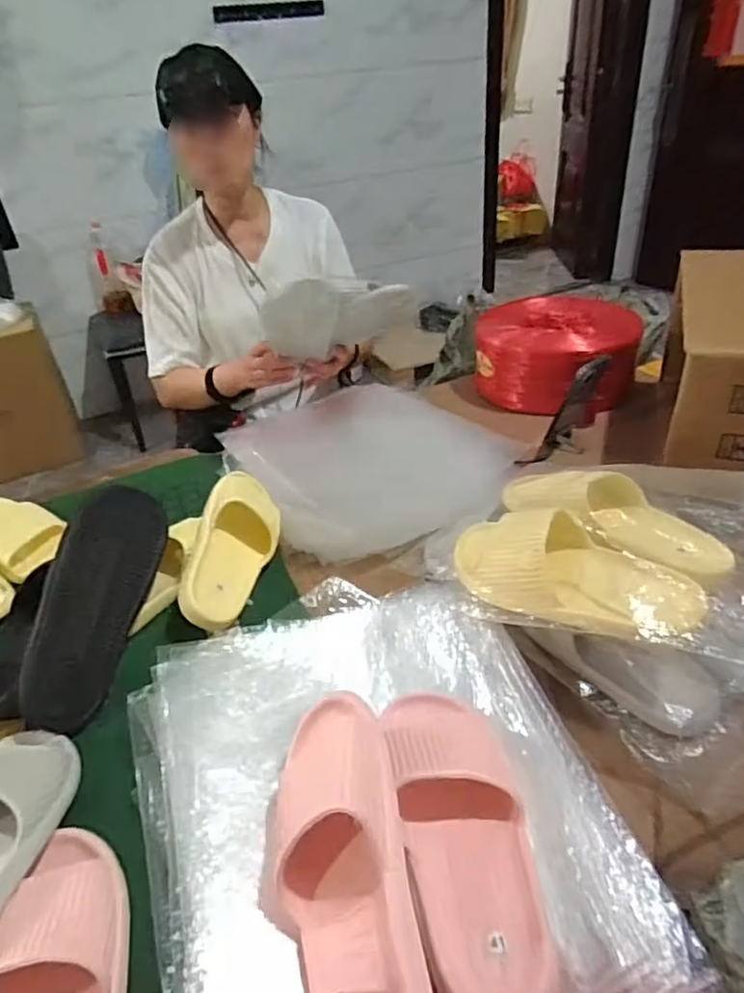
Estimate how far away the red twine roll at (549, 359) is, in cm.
112.5
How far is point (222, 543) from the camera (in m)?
0.765
